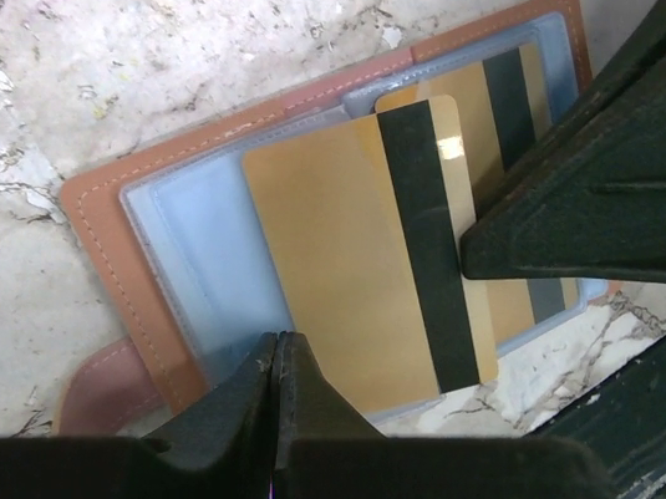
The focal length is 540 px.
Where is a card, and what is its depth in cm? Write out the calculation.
Location: (360, 189)
Opposite edges: (283, 289), (456, 241)
Apparent span = √((456 − 283)² + (289 − 241)²) = 180 px
True span ≈ 4.8 cm
Distance = focal length × true span / apparent span = 540 × 4.8 / 180 = 14.4 cm
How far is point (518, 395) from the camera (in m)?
0.198
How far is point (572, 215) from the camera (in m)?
0.128
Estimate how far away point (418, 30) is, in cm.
15.3
